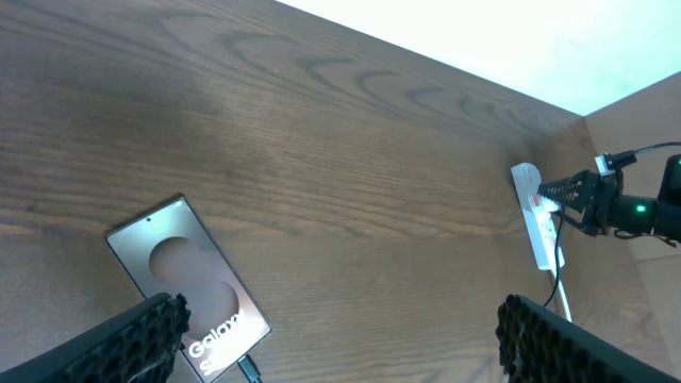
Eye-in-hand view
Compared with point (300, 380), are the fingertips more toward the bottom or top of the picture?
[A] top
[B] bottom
A
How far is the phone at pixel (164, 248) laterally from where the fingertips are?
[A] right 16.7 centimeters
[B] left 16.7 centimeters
B
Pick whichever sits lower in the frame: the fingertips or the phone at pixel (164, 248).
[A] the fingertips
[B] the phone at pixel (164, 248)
A
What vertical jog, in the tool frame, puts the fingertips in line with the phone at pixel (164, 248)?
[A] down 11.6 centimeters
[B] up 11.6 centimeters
A
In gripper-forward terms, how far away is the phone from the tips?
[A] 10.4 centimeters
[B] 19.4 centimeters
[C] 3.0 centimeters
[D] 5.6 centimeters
B
